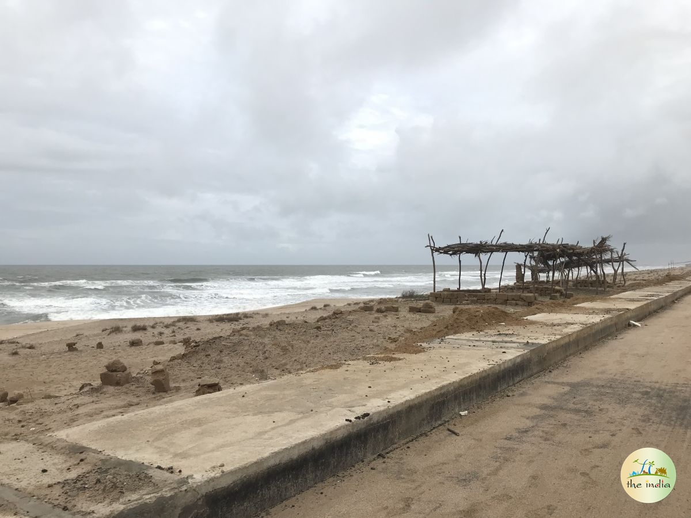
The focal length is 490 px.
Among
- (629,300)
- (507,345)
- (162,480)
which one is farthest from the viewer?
(629,300)

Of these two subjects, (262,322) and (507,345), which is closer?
(507,345)

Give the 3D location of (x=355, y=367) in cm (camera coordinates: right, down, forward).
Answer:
(12, 128, 581)

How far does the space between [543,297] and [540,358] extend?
15.1m

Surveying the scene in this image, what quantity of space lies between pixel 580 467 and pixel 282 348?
648cm

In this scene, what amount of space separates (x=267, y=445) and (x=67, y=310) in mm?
27523

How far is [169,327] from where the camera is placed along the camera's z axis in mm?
16234

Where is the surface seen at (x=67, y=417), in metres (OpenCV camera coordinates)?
(-3.05, 1.74, 5.40)

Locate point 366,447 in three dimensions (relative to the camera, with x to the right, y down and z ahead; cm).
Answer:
(16, 147, 384)

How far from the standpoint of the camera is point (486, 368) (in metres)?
5.55

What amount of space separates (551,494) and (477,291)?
17622 millimetres

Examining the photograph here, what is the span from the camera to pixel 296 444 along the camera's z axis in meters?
3.27

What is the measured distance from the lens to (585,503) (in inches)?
124

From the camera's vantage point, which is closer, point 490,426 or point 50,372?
point 490,426

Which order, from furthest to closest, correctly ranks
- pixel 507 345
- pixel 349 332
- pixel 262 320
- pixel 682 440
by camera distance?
1. pixel 262 320
2. pixel 349 332
3. pixel 507 345
4. pixel 682 440

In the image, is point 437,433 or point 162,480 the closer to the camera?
point 162,480

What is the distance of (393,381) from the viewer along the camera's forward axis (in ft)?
16.4

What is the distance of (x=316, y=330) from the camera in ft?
38.2

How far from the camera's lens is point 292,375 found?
17.9ft

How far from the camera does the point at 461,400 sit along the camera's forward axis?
5059 millimetres

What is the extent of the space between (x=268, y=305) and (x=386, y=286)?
22205mm

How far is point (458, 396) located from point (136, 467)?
10.4 feet

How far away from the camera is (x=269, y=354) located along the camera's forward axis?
29.4 feet
